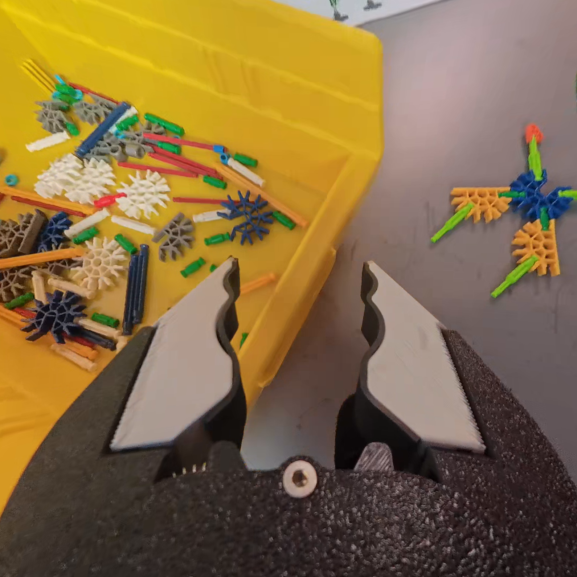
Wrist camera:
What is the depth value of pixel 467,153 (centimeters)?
Approx. 20.8 centimeters
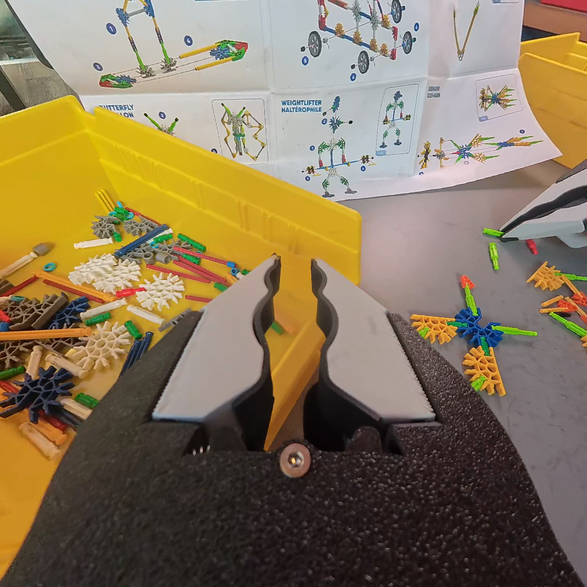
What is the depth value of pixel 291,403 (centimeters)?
Approx. 16.8 centimeters
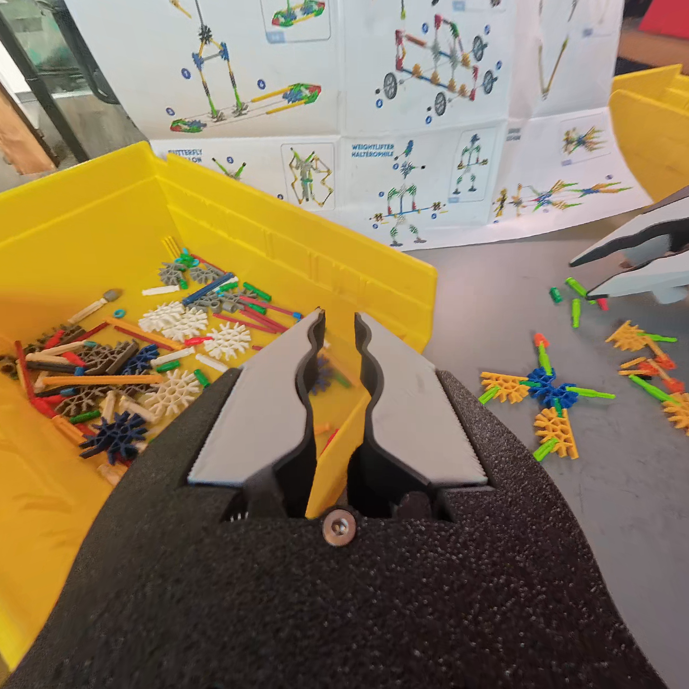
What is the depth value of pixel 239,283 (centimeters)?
Approx. 30.0 centimeters
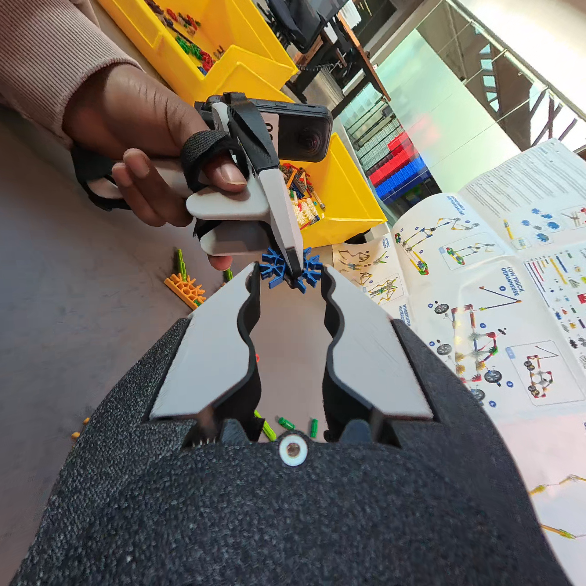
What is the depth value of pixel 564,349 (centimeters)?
Approx. 28.2 centimeters
